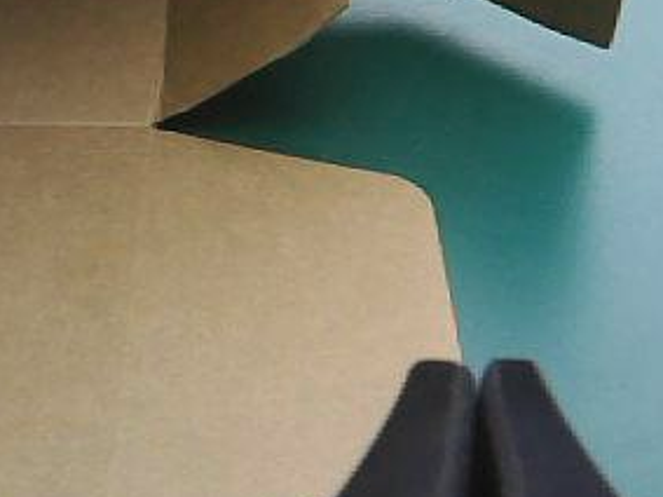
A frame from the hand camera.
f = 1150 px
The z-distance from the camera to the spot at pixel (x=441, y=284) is 34.5 centimeters.
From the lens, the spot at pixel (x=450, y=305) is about 34.4 centimeters away.
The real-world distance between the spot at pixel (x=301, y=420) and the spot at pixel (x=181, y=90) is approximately 12.3 centimeters.
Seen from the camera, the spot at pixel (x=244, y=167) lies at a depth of 36.8 centimeters.
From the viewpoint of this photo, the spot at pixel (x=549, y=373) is 33.2 centimeters away.
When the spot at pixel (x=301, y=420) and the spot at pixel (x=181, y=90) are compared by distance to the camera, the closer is the spot at pixel (x=301, y=420).
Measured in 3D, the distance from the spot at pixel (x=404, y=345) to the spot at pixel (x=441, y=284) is 2.5 centimeters.
